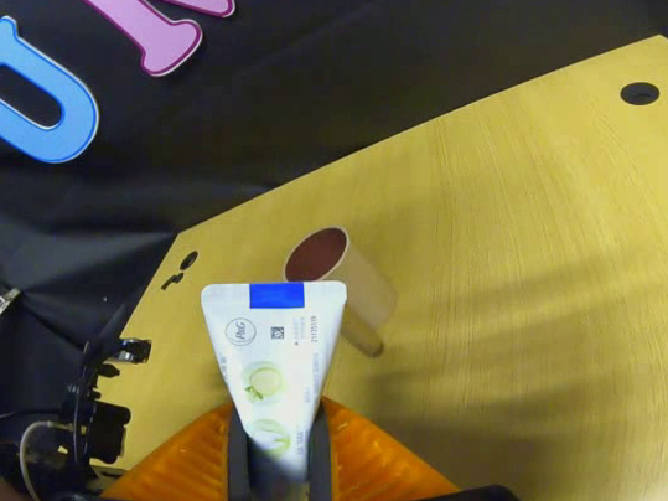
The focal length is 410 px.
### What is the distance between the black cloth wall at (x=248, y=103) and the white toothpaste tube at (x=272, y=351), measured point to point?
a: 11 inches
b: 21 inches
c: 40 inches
b

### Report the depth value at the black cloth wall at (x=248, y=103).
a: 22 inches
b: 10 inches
a

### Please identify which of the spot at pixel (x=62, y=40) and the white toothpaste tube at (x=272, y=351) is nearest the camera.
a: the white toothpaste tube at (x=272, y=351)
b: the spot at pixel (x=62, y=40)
a

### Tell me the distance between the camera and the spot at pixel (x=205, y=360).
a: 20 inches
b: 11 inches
a

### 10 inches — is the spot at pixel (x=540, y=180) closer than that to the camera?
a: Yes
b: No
b

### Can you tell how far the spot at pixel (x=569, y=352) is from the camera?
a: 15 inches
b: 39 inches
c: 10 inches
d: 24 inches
c

